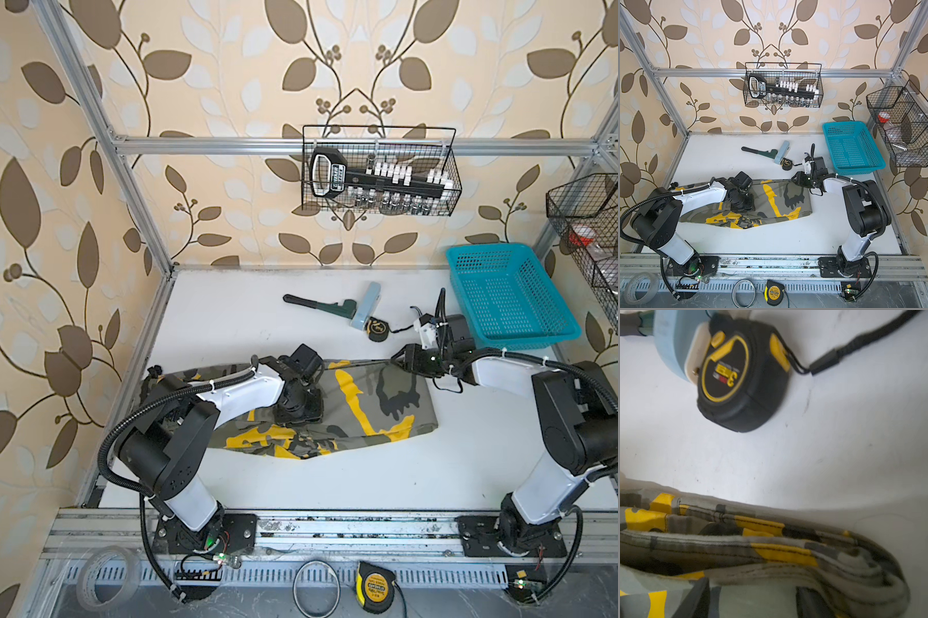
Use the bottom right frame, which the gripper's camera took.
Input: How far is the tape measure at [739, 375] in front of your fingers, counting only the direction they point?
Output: 6.1 centimetres
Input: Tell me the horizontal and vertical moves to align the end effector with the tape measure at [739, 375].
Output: 0.5 centimetres left, 8.7 centimetres up
